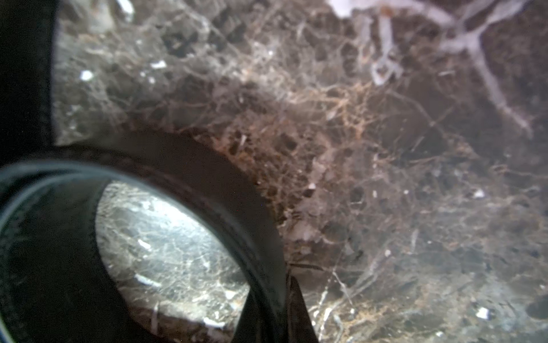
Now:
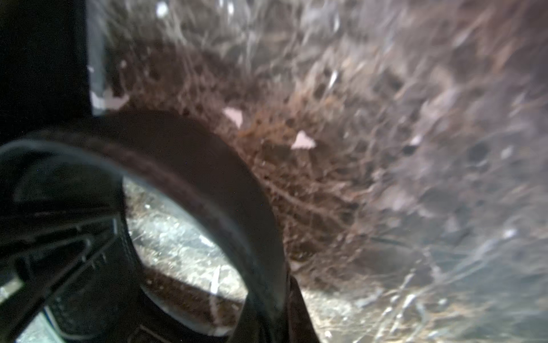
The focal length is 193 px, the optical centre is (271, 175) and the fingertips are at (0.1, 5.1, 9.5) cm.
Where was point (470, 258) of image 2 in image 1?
[365, 274]
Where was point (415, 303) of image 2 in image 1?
[333, 316]
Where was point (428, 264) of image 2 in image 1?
[337, 281]
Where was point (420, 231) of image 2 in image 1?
[327, 256]
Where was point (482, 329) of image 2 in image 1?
[384, 329]
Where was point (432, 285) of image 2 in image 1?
[343, 299]
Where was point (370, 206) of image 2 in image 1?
[285, 238]
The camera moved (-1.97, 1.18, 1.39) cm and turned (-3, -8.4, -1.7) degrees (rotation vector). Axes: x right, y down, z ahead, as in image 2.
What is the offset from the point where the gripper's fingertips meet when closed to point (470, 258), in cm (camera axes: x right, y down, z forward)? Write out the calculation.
In image 1: (365, 274)
Lens distortion: small
Corrected for the turn = (365, 274) rotated by (3, 8.4, 1.7) degrees = (397, 273)
Shift in x = 397 - 470 = -73 px
Pixels from centre = 397 - 271 = 126 px
Depth = (focal length × move right - pixels from centre × move ahead) / shift = (193 × (-1.97) - 126 × 1.39) / (-73) = (-380.21 - 175.14) / (-73) = -555.35 / (-73) = 7.6 cm
Right of the camera ≈ 7.9 cm
Down from the camera ≈ 3.1 cm
From the fingertips = (right, down, depth) - fingertips = (7.9, 3.1, 7.6) - (0.1, 5.1, 9.5) = (7.8, -2.0, -1.9) cm
Between the fingers? no
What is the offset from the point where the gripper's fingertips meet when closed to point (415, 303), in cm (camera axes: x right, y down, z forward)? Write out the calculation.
In image 1: (333, 316)
Lens distortion: small
Corrected for the turn = (333, 316) rotated by (3, 8.4, 1.7) degrees = (359, 311)
Shift in x = 359 - 415 = -56 px
Pixels from centre = 359 - 271 = 88 px
Depth = (focal length × move right - pixels from centre × move ahead) / shift = (193 × (-1.97) - 88 × 1.39) / (-56) = (-380.21 - 122.32) / (-56) = -502.53 / (-56) = 9.0 cm
Right of the camera ≈ 6.8 cm
Down from the camera ≈ 5.6 cm
From the fingertips = (right, down, depth) - fingertips = (6.8, 5.6, 9.0) - (0.1, 5.1, 9.5) = (6.7, 0.5, -0.5) cm
Between the fingers? no
